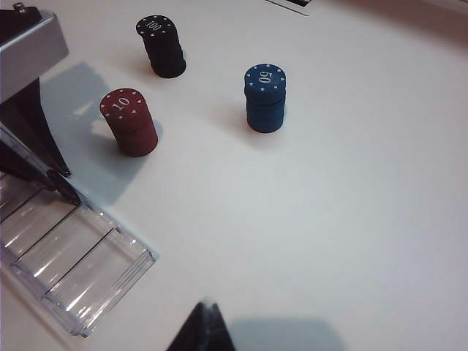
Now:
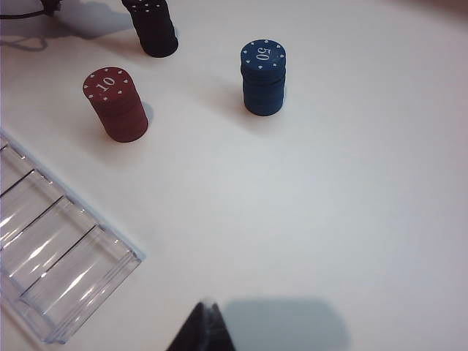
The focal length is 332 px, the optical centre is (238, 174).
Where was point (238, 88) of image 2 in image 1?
[242, 107]
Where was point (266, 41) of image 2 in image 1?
[268, 65]
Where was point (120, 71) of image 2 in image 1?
[134, 92]
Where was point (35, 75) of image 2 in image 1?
[54, 93]
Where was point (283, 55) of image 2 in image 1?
[283, 79]
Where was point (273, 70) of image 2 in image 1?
[274, 92]
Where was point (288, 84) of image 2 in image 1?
[286, 104]
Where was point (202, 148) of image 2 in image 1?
[209, 160]
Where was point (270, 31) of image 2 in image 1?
[273, 56]
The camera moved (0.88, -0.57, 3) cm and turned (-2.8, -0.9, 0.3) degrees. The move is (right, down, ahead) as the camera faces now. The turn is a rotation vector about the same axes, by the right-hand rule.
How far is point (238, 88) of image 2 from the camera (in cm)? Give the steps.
Same point in image 1: (242, 107)
Lens distortion: small
Corrected for the turn = (242, 107) rotated by (2.8, 0.9, -0.3) degrees = (247, 90)
Disparity in x = 247 - 238 = 9 px, too small to triangulate
Estimated depth: about 34.1 cm
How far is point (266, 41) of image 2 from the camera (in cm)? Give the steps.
Same point in image 1: (268, 65)
Lens distortion: small
Corrected for the turn = (268, 65) rotated by (2.8, 0.9, -0.3) degrees = (273, 46)
Disparity in x = 273 - 266 = 7 px, too small to triangulate
Estimated depth: about 29.4 cm
